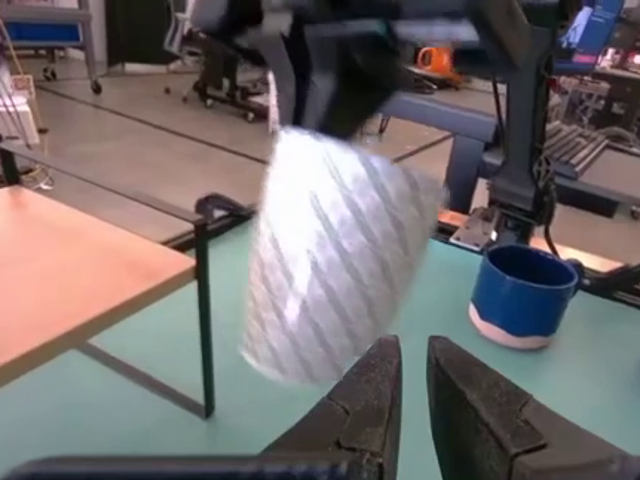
Teleop here, how wide is the dark blue mug at (517, 324) so I can set the jaws, in centimetres? Answer: Around 9.9 centimetres.
How far does the camera sit from the dark blue mug at (517, 324), in centimetres? Answer: Around 52.8 centimetres.
